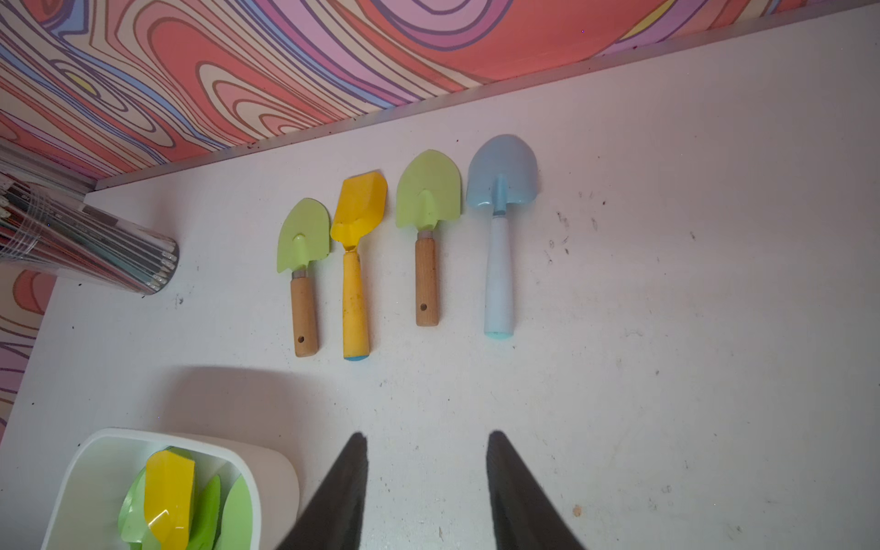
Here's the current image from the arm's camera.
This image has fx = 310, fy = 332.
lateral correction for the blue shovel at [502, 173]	0.074 meters right.
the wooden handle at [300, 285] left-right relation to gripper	Left.
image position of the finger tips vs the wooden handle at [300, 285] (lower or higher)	Lower.
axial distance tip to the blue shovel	0.251 meters.
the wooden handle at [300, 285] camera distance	0.339 meters.
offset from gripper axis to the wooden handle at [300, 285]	0.139 meters left, then 0.073 meters down.
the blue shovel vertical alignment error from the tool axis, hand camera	0.036 meters up.
